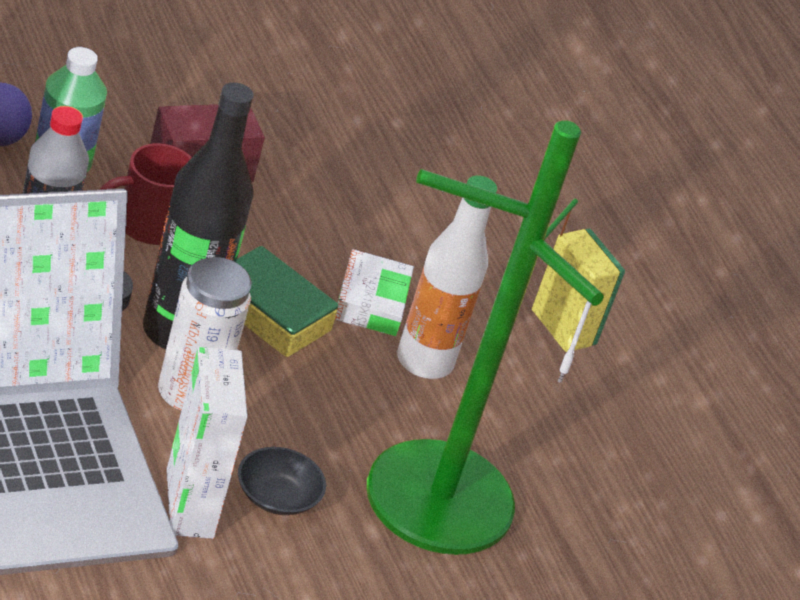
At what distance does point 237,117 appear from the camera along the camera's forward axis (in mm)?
2563

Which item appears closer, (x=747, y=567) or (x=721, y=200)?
(x=747, y=567)

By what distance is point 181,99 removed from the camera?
9.946 ft

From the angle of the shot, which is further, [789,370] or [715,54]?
[715,54]

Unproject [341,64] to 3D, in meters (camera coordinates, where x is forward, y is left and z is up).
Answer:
(3.149, 0.067, 0.269)

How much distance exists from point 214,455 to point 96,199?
0.926ft

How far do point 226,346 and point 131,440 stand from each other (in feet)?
0.41

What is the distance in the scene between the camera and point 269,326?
9.030 ft

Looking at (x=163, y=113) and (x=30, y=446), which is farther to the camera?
(x=163, y=113)

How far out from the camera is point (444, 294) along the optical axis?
106.76 inches

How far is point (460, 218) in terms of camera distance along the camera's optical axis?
267.4cm

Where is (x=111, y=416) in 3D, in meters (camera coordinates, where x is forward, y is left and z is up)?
(2.620, 0.274, -0.111)

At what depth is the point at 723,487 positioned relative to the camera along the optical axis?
108.85 inches

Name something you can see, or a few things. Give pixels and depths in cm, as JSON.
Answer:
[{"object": "sponge", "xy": [567, 302], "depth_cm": 256.6}, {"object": "mug", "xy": [149, 189], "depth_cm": 279.3}]

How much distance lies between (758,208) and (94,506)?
0.96 meters

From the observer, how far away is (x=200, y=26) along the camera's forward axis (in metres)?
3.14

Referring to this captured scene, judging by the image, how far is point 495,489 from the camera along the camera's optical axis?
2665 mm

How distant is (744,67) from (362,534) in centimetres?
100.2
